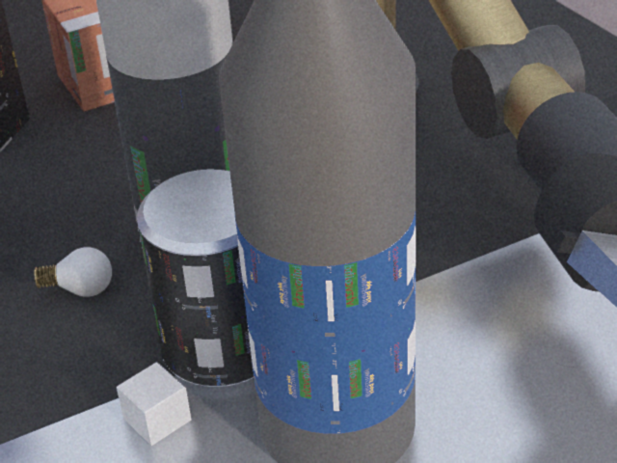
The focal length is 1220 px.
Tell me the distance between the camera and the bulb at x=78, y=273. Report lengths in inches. Its depth is about 30 inches.
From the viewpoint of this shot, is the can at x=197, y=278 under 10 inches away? no
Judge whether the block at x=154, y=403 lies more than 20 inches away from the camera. yes
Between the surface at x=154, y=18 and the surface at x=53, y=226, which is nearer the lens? That's the surface at x=154, y=18.
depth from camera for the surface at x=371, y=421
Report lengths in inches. 25 inches, roughly.
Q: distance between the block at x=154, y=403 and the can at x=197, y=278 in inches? They're about 3 inches apart.
